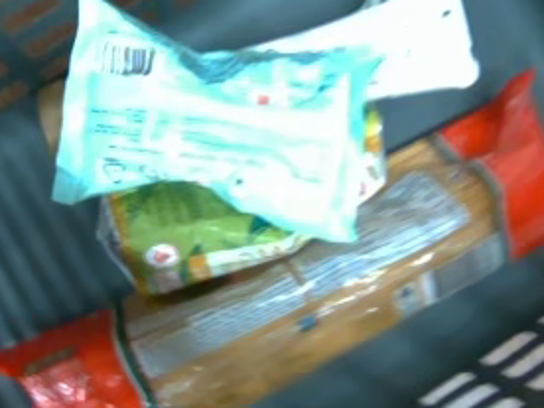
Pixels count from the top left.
Of the two, the point at (115,365) and the point at (42,205), the one nearest the camera is the point at (115,365).
In camera coordinates, the point at (489,135) has a depth of 32.3 cm.
The estimated depth of the point at (399,300) from the camera is 29.9 cm.
The point at (365,38) has a depth from the camera of 31.1 cm.
The estimated depth of the point at (16,91) from the camera is 30.3 cm.
The Euclidean distance from the point at (389,85) to the point at (16,91) measures 17.7 cm.
In this image, the depth of the point at (389,85) is roughly 31.5 cm.
